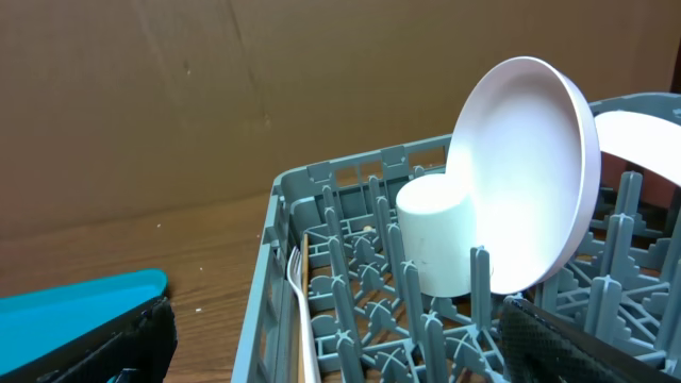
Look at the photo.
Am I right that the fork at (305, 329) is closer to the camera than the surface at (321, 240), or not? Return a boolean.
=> True
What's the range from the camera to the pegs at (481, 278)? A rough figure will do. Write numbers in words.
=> Two hundred fifty millimetres.
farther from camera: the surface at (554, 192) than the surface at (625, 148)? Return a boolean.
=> False
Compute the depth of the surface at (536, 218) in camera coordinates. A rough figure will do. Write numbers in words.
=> Two hundred sixty-two millimetres.
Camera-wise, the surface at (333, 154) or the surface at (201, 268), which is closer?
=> The surface at (201, 268).
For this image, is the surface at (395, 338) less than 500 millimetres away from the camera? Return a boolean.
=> True
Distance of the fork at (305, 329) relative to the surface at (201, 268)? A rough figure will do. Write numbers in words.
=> Two hundred forty-three millimetres.
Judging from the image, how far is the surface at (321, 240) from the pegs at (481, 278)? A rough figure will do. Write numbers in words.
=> Two hundred twenty-eight millimetres.
